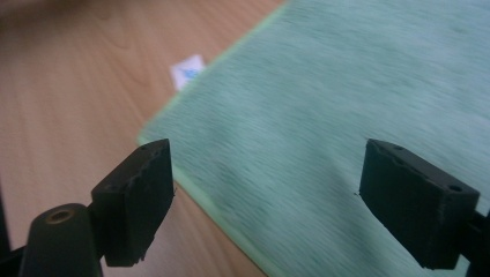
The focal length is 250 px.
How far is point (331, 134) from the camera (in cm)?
13.4
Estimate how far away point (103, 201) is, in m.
0.061
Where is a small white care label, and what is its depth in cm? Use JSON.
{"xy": [187, 68], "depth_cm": 16.4}
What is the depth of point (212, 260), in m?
0.115
